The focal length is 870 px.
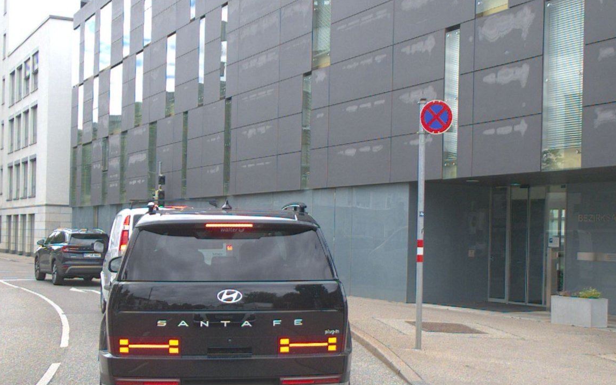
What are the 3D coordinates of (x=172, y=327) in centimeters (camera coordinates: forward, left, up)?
(567, 90, -85)

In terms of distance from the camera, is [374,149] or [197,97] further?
[197,97]

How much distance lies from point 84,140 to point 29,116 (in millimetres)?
14551

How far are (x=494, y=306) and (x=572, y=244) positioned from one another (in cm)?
220

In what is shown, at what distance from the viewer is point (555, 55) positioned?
1696cm

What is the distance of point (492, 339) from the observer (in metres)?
12.6

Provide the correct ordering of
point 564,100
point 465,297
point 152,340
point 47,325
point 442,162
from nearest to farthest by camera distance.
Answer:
point 152,340 → point 47,325 → point 564,100 → point 442,162 → point 465,297

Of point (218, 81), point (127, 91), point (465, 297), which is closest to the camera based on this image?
point (465, 297)

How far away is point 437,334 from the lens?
12812 millimetres

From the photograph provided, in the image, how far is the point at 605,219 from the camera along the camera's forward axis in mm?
19333

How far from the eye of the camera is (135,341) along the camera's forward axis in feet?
19.2

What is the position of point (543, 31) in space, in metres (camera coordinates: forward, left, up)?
(17.13, -4.53, 2.94)

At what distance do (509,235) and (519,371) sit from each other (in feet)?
39.6

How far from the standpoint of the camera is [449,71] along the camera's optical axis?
1967 cm

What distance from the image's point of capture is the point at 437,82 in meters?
19.9

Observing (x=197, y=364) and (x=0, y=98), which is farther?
(x=0, y=98)

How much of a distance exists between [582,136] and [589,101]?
2.18 feet

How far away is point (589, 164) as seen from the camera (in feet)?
52.5

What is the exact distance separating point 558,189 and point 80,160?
32.0 metres

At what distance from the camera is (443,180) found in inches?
803

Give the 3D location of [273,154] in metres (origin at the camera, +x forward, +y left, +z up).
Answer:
(26.95, 1.07, 1.11)

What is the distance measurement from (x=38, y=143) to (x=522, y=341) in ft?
160

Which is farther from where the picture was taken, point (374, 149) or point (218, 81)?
point (218, 81)
